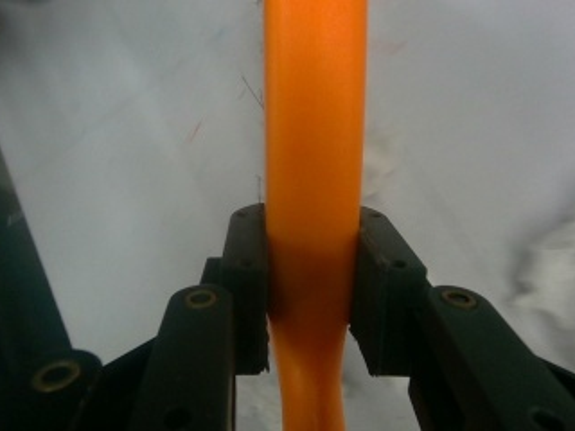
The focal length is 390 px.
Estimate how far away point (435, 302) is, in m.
0.070
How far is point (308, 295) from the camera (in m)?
0.090
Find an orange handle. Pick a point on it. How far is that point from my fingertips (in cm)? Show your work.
Where the fingertips would meet: at (301, 237), depth ~ 11.2 cm
Orange handle: at (315, 27), depth ~ 7.8 cm
Ahead = object depth - fingertip depth = 7.8 - 11.2 = -3.4 cm
Right of the fingertips ~ 0.0 cm
Down from the fingertips ~ -4.4 cm
Distance = sqrt(ahead**2 + right**2 + down**2) = sqrt((-3.4)**2 + 0.0**2 + (-4.4)**2) = 5.6 cm
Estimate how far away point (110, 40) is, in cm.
22.7
